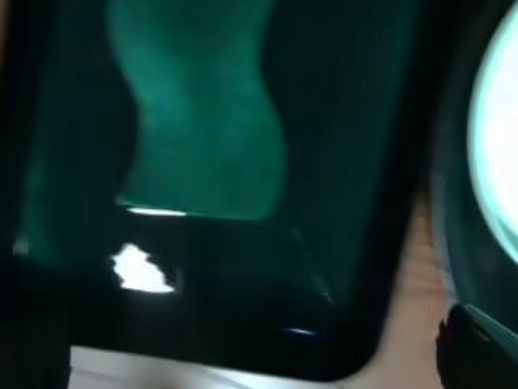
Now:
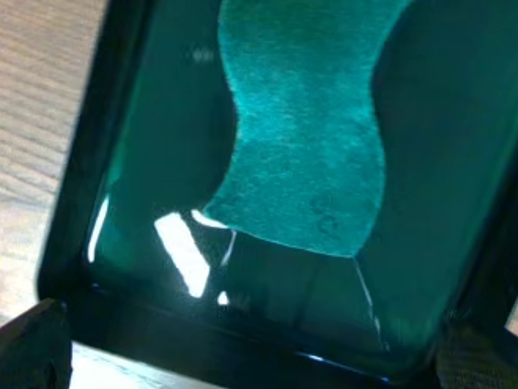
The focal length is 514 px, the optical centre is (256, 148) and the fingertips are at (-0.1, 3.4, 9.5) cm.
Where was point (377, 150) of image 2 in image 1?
[272, 121]
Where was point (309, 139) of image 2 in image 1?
[207, 117]
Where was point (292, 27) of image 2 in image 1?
[176, 19]
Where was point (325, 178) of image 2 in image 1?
[227, 151]
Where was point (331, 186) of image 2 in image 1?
[234, 158]
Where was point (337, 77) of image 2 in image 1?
[224, 60]
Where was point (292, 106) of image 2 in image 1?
[188, 90]
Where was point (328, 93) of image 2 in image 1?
[218, 75]
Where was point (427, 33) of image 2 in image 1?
[303, 12]
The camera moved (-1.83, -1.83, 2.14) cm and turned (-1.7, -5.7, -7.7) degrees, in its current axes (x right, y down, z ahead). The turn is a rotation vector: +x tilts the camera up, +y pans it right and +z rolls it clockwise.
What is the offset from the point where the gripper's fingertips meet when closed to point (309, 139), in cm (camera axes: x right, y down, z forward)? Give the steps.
In image 1: (207, 117)
Lens distortion: small
Without the rotation = (207, 117) rotated by (1.7, 5.7, 7.7) degrees = (264, 99)
Disparity in x = 264 − 309 = -45 px
Pixels from centre = 264 − 256 = 8 px
Depth = (focal length × move right − pixels from centre × move ahead) ÷ disparity = (514 × (-1.83) − 8 × 2.14) ÷ (-45) = (-940.62 − 17.12) ÷ (-45) = -957.74 ÷ (-45) = 21.3 cm
Right of the camera = (x − centre x) × depth ÷ focal length = (309 − 256) × 21.3 ÷ 514 = 2.2 cm
Down from the camera = (y − centre y) × depth ÷ focal length = (139 − 148) × 21.3 ÷ 514 = -0.4 cm
Offset = (right, down, depth) − fingertips = (2.2, -0.4, 21.3) − (-0.1, 3.4, 9.5) = (2.3, -3.8, 11.8) cm
Would closing now pinch that exact spot? no
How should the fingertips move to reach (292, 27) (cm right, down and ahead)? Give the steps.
In image 1: (176, 19)
Lens distortion: small
Without the rotation = (176, 19) rotated by (1.7, 5.7, 7.7) degrees = (246, -2)
Disparity in x = 246 − 292 = -46 px
Pixels from centre = 246 − 256 = -10 px
Depth = (focal length × move right − pixels from centre × move ahead) ÷ disparity = (514 × (-1.83) − (-10) × 2.14) ÷ (-46) = (-940.62 − (-21.4)) ÷ (-46) = -919.22 ÷ (-46) = 20.0 cm
Right of the camera = (x − centre x) × depth ÷ focal length = (292 − 256) × 20.0 ÷ 514 = 1.4 cm
Down from the camera = (y − centre y) × depth ÷ focal length = (27 − 148) × 20.0 ÷ 514 = -4.7 cm
Offset = (right, down, depth) − fingertips = (1.4, -4.7, 20.0) − (-0.1, 3.4, 9.5) = (1.5, -8.1, 10.5) cm
Would closing now pinch that exact spot? no
